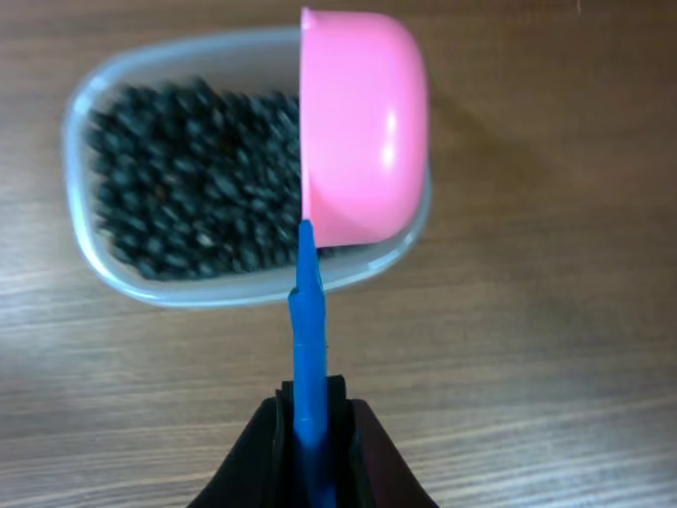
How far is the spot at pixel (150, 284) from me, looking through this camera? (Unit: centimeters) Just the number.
19.5

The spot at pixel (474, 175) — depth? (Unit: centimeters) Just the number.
28.8

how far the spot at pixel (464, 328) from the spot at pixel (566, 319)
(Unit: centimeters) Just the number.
6.5

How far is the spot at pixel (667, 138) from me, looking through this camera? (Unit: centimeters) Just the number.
30.3

